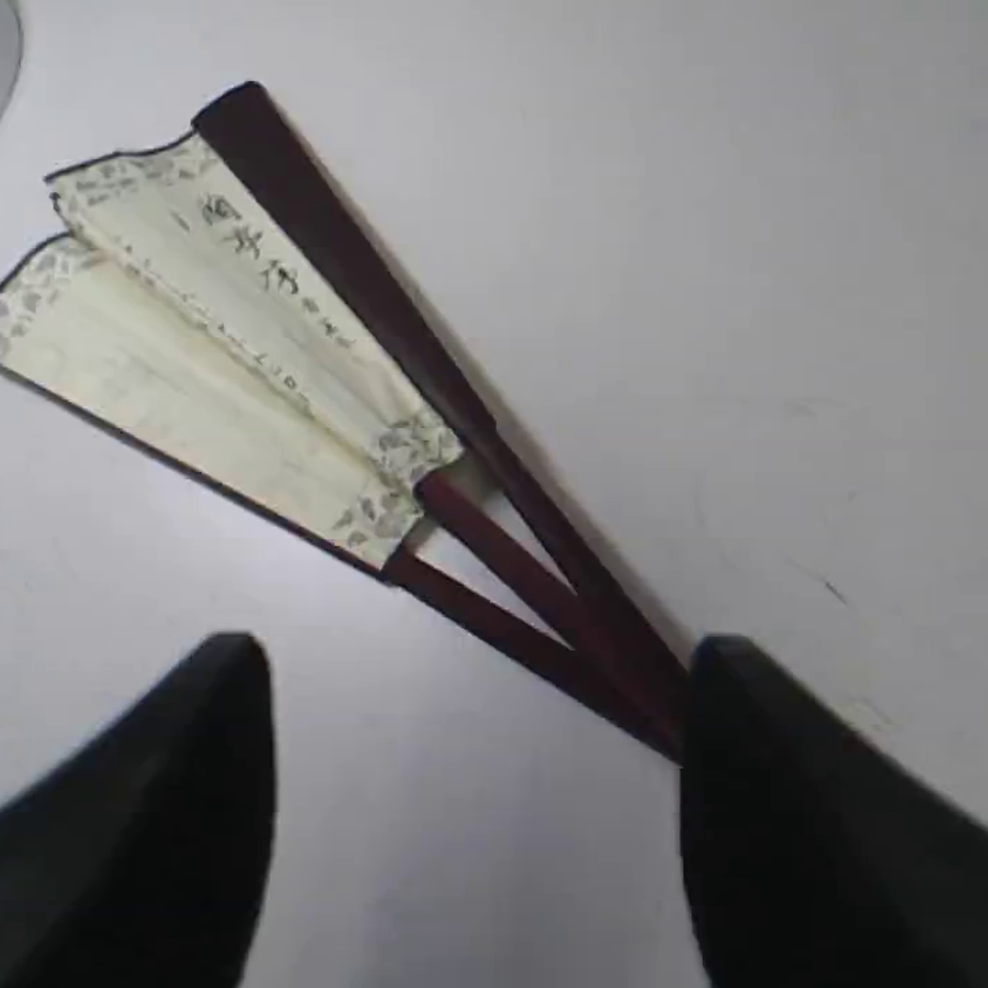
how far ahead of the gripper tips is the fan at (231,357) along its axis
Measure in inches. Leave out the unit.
12.4
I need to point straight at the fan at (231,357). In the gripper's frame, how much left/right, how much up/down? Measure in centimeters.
left by 8.5, down by 5.5
